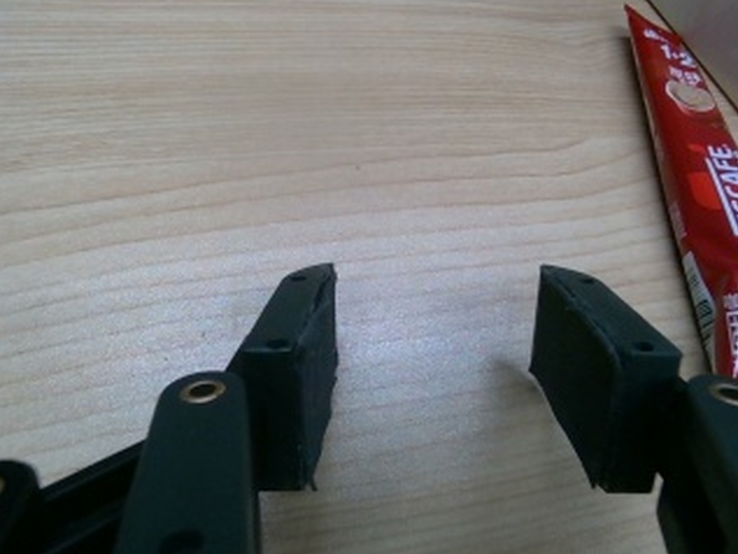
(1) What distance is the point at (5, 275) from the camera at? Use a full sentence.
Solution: The camera is separated from the point at (5, 275) by 0.118 meters.
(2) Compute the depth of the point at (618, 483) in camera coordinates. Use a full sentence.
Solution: From the lens, the point at (618, 483) is about 0.071 meters away.
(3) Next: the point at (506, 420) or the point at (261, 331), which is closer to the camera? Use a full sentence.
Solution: Of the point at (506, 420) and the point at (261, 331), the lower depth value goes to the point at (261, 331).
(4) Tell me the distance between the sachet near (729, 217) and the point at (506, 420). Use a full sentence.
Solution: The distance separating the sachet near (729, 217) and the point at (506, 420) is roughly 0.074 meters.
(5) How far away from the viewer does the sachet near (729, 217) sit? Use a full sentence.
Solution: The sachet near (729, 217) has a depth from the camera of 0.117 meters.
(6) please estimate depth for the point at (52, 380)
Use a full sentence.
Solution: From the viewpoint of this photo, the point at (52, 380) is 0.106 meters away.
